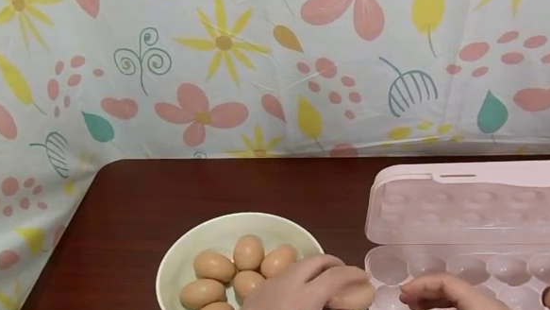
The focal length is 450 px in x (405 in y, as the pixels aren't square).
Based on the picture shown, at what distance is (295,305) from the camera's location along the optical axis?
0.372m

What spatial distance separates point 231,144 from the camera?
0.792 m

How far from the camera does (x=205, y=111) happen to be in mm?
734

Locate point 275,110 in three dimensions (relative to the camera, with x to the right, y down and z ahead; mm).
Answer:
(0, -75, 721)

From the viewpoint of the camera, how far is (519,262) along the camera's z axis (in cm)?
55.4

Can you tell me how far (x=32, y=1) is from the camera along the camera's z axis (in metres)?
0.618

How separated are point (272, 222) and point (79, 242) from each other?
1.154 ft

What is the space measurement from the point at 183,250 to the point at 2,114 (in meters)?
0.278

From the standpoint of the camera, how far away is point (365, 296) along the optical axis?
1.392 ft

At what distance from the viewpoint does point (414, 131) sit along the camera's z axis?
71.8 centimetres

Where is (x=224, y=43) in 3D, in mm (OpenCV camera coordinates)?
(-69, -166, 637)

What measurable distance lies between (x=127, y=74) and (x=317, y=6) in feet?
1.018

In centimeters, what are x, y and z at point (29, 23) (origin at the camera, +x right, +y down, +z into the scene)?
(-33.0, -19.3, 62.5)

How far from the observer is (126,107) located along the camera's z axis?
75.6 centimetres

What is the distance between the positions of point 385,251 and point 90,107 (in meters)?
0.538

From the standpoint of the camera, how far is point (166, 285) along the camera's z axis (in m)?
0.533

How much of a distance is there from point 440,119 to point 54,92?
0.575 metres
